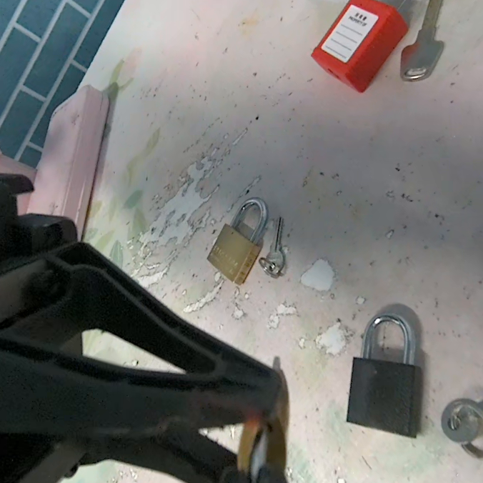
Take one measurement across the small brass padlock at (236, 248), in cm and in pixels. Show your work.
True size ≈ 5.2 cm
Opposite edges: (222, 274), (264, 201)
Size in the image = √((264 − 222)² + (274 − 201)²) = 84 px
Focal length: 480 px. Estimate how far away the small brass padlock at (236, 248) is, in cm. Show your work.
Depth = focal length × true size ÷ size in the image = 480 × 5.2 ÷ 84 = 29.7 cm
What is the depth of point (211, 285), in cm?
33.4
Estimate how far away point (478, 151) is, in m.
0.236
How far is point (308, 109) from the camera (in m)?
0.326
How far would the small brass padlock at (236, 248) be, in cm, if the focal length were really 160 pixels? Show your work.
Depth = focal length × true size ÷ size in the image = 160 × 5.2 ÷ 84 = 9.9 cm
